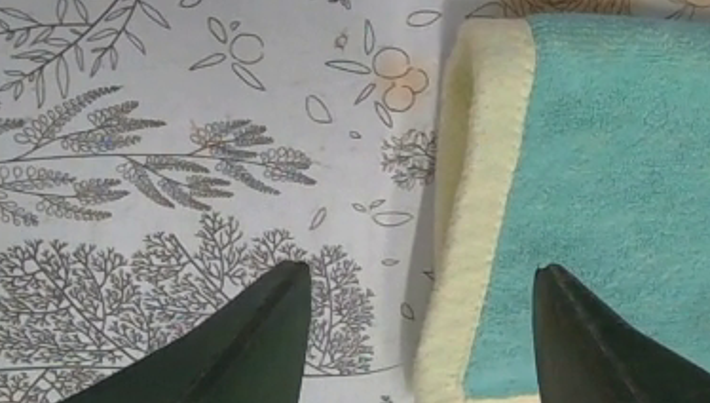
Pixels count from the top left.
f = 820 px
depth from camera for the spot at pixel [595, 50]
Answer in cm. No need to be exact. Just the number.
20
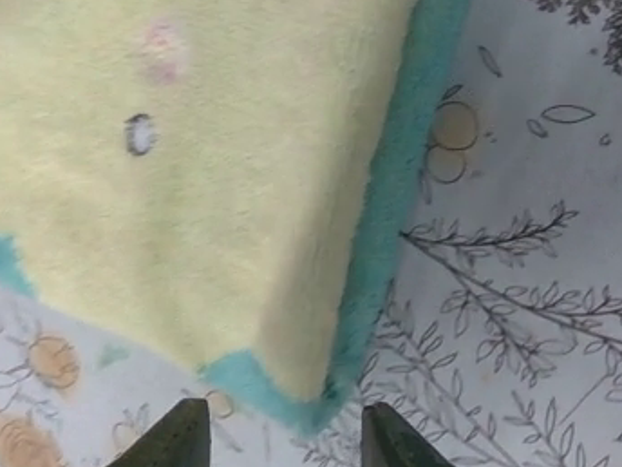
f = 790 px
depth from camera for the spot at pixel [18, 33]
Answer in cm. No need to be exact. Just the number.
19
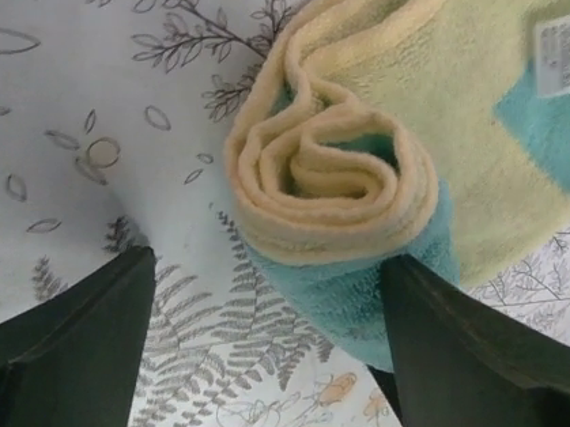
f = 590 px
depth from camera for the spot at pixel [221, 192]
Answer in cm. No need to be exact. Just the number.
15
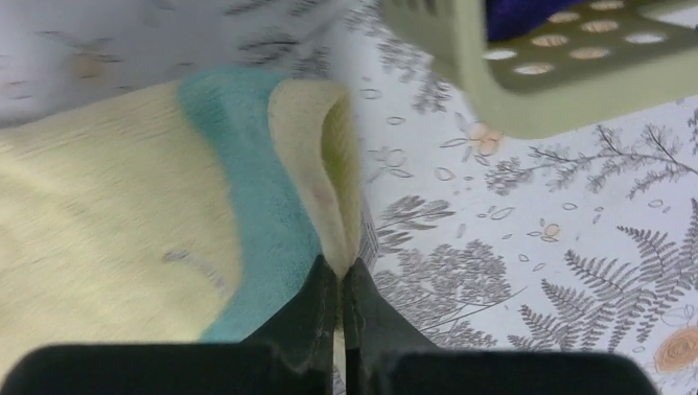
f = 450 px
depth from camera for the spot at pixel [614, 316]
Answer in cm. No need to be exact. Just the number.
26
